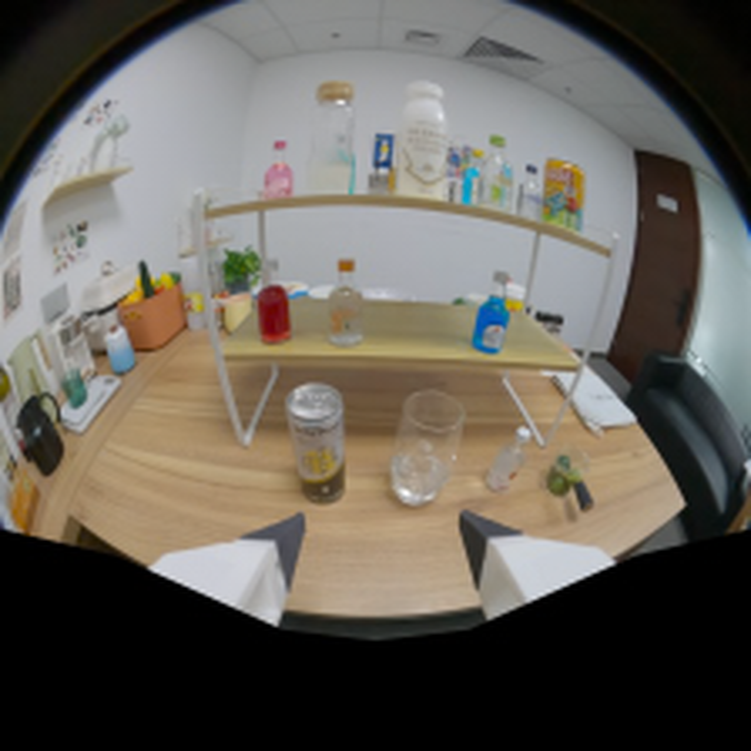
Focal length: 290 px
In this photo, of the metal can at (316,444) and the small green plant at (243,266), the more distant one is the small green plant.
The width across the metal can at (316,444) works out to 2.0 inches.
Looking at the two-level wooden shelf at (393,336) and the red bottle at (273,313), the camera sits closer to the red bottle.
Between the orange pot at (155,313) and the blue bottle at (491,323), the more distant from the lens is the orange pot.
